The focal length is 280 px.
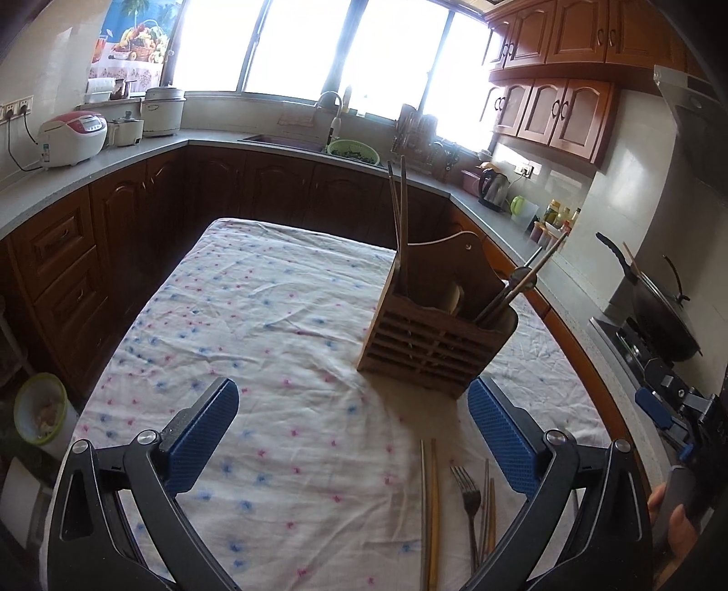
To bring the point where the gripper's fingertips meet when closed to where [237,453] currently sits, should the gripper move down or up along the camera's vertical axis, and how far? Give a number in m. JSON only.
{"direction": "down", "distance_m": 0.105}

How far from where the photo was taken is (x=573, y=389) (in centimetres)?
39.6

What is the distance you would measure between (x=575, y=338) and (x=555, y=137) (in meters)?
0.98

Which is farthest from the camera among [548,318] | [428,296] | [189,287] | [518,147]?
[518,147]

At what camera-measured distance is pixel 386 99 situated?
5.392 feet

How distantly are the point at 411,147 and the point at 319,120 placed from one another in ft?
2.04

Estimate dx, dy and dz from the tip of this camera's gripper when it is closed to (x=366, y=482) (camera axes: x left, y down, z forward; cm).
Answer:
(-1.6, 13.6, 9.0)

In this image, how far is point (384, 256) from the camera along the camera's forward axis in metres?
0.59

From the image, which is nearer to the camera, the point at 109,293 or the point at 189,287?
the point at 189,287

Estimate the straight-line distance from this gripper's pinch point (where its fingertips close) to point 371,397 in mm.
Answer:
193

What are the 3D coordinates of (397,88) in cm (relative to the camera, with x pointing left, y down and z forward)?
(-34.4, -151.6, 159.3)

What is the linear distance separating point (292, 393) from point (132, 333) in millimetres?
215

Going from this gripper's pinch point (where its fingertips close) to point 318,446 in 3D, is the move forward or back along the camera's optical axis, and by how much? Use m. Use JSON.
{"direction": "forward", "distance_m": 0.110}

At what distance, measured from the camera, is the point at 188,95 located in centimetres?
139.8

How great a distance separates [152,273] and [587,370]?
175.3 cm

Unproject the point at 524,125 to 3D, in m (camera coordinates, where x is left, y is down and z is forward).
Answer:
(-0.936, -0.929, 1.075)

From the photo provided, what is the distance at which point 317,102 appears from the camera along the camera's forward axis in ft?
4.91

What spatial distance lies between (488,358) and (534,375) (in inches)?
8.38

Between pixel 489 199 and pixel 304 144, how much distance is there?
1158 millimetres

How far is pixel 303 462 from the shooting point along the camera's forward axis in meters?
0.22

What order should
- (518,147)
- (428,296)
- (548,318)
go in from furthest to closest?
1. (518,147)
2. (548,318)
3. (428,296)

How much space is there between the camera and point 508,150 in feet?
5.35

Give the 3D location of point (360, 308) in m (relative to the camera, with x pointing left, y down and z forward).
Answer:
(-0.015, 0.016, 0.433)

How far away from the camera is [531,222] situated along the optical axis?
1.23 m

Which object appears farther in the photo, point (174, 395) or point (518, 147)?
point (518, 147)

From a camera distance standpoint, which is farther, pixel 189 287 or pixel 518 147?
pixel 518 147

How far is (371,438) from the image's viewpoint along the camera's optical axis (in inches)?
10.30
